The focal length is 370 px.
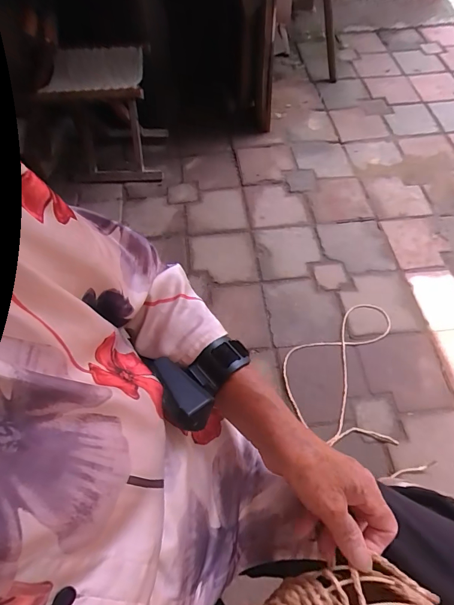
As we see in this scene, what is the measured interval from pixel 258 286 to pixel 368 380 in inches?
14.95

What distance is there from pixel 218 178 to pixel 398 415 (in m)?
0.929

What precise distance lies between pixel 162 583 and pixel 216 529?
3.15 inches

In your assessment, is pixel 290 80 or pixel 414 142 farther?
pixel 290 80

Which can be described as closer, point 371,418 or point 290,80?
point 371,418

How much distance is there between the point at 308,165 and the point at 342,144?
18.6 centimetres

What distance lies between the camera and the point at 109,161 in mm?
1504

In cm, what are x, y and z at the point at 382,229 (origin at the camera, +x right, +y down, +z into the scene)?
(49.1, -23.2, 117.8)

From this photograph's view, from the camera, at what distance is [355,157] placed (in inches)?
54.37

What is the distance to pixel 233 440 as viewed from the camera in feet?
1.214

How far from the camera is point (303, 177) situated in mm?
1317

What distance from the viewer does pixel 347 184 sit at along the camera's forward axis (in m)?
1.288

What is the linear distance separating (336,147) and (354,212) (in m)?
0.346

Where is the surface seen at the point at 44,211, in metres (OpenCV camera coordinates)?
(-0.108, -0.054, 0.221)

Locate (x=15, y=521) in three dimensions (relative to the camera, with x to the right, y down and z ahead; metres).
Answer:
(-0.098, 0.101, 0.173)

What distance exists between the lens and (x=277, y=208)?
4.067 ft

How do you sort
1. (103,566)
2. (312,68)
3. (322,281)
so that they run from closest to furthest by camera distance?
(103,566) → (322,281) → (312,68)

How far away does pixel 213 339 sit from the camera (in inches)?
13.80

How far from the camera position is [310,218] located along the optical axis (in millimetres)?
1205

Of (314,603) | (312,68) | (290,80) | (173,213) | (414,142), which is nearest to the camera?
(314,603)

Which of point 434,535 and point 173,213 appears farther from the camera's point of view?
point 173,213

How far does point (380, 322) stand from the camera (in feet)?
3.271

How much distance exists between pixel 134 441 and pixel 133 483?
25mm
